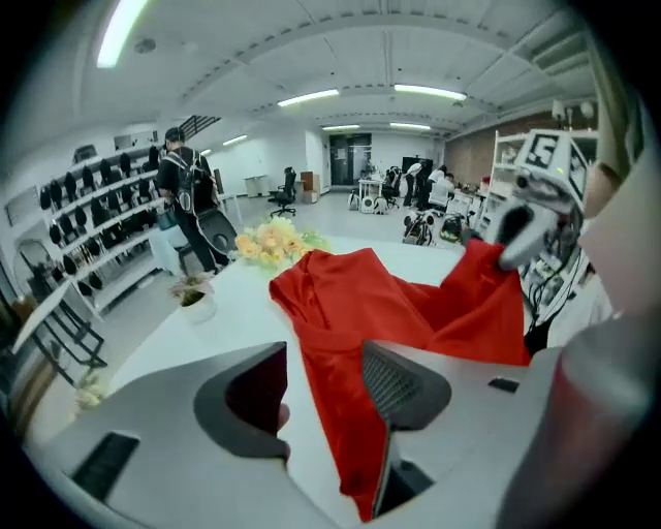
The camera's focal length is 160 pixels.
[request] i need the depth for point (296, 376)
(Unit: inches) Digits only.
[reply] 6.5
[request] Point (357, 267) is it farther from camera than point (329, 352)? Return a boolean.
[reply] true
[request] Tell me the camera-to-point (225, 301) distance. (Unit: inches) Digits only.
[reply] 10.3
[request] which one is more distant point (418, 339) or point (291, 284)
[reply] point (291, 284)
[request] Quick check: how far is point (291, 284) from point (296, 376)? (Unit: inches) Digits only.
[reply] 5.7
